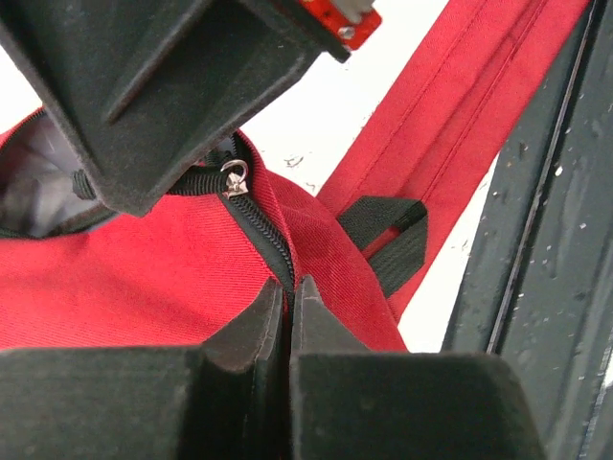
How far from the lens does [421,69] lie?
238mm

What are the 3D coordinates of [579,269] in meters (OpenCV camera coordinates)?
(0.168, 0.022, 0.230)

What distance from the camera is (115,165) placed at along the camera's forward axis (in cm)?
10.1

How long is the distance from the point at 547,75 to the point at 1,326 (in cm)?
34.2

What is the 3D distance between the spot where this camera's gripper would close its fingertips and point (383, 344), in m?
0.061

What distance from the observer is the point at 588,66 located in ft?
0.764

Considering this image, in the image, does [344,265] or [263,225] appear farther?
[344,265]

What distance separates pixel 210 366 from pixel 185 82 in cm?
7.1

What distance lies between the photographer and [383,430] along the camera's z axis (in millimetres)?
30

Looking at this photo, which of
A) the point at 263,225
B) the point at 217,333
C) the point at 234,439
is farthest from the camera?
the point at 263,225

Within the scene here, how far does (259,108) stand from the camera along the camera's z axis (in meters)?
0.089

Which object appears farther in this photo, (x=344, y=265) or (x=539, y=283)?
(x=539, y=283)

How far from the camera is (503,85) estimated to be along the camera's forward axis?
235 mm

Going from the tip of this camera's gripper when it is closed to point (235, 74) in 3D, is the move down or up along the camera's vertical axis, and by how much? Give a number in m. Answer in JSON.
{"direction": "up", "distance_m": 0.056}

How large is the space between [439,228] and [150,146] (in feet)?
0.607

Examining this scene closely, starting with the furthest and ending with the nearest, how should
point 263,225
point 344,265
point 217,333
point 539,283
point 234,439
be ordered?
point 539,283 > point 344,265 > point 263,225 > point 217,333 > point 234,439

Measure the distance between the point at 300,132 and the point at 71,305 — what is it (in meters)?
0.163

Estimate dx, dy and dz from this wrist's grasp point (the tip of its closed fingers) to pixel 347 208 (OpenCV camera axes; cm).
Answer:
(3.1, -3.5, 9.0)

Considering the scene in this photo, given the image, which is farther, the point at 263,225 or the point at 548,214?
the point at 548,214

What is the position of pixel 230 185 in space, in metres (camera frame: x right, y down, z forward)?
(-0.031, -0.019, 0.146)

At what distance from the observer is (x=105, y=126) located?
0.299 feet

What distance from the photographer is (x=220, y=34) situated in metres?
0.081

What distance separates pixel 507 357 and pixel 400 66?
197 mm

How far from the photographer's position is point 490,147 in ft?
0.772

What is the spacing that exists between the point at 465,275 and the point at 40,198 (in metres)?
0.271

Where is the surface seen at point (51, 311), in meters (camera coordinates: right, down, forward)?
(-0.130, 0.039, 0.187)

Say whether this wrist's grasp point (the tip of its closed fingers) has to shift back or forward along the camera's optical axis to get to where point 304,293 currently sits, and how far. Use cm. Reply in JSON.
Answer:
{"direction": "back", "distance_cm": 3.0}
